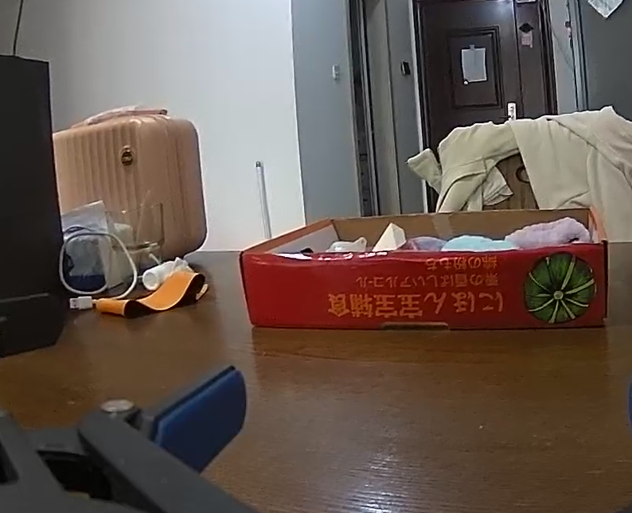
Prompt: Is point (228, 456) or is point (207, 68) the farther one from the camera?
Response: point (207, 68)

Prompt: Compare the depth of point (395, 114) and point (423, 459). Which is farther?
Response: point (395, 114)

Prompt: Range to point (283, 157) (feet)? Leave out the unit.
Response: 10.4

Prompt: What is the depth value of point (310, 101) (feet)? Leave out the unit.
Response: 10.6

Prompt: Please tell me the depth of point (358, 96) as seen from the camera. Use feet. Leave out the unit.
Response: 13.3

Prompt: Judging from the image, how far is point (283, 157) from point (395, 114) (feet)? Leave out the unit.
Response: 5.5

